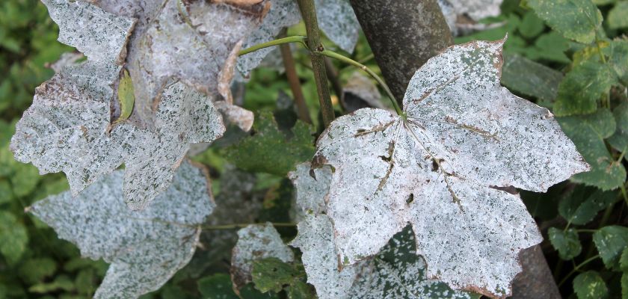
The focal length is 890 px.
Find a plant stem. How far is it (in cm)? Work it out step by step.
Location: (243, 226)
Edge pixels: (200, 227), (296, 223)
Apparent span = √((296 − 200)² + (227 − 223)²) = 96 px
True span ≈ 6.0 cm
Distance from the camera = focal length × true span ÷ apparent span = 890 × 6.0 ÷ 96 = 55.6 cm
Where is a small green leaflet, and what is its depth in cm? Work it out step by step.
Location: (125, 97)
Edge pixels: (124, 120), (127, 70)
Apparent span = √((127 − 124)² + (120 − 70)²) = 50 px
True span ≈ 2.2 cm
Distance from the camera = focal length × true span ÷ apparent span = 890 × 2.2 ÷ 50 = 39.2 cm
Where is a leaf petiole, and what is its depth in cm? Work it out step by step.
Location: (368, 72)
Edge pixels: (324, 49), (403, 112)
Apparent span = √((403 − 324)² + (112 − 49)²) = 101 px
True span ≈ 4.8 cm
Distance from the camera = focal length × true span ÷ apparent span = 890 × 4.8 ÷ 101 = 42.3 cm
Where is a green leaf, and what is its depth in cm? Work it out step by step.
Location: (272, 147)
Edge pixels: (226, 155), (313, 140)
Apparent span = √((313 − 226)² + (155 − 140)²) = 88 px
True span ≈ 5.4 cm
Distance from the camera = focal length × true span ÷ apparent span = 890 × 5.4 ÷ 88 = 54.6 cm
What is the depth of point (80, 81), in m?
0.46
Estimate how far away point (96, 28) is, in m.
0.44
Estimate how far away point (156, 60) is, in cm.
37.7
